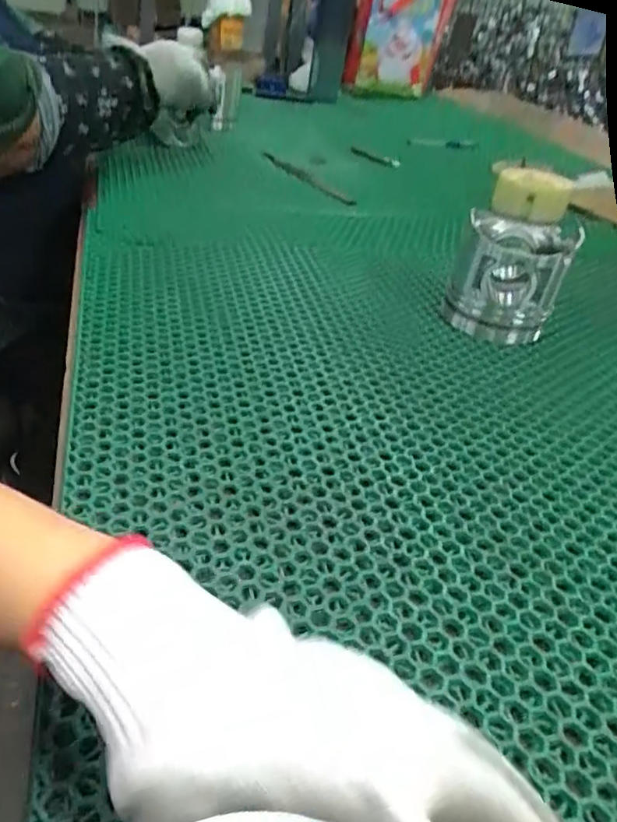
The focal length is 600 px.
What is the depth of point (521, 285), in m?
0.494
